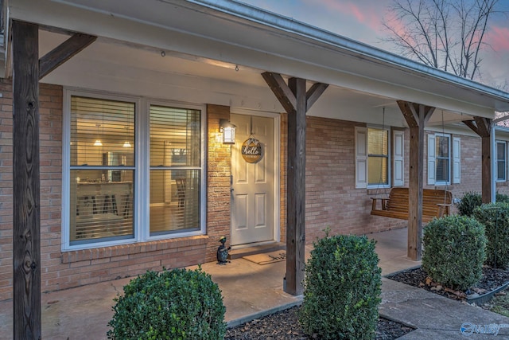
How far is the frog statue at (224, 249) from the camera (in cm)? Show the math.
Edges: (224, 236), (222, 264)
Real size ~ 37.9 cm
Apparent size = sqrt((224 - 222)**2 + (264 - 236)**2) = 28 px
Focal length ~ 340 px
Distance = focal length * real size / apparent size = 340 * 37.9 / 28 = 460.2 cm
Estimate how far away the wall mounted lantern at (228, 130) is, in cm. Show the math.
Edges: (227, 119), (227, 144)
Real size ~ 33.3 cm
Apparent size = 144 - 119 = 25 px
Distance = focal length * real size / apparent size = 340 * 33.3 / 25 = 452.9 cm
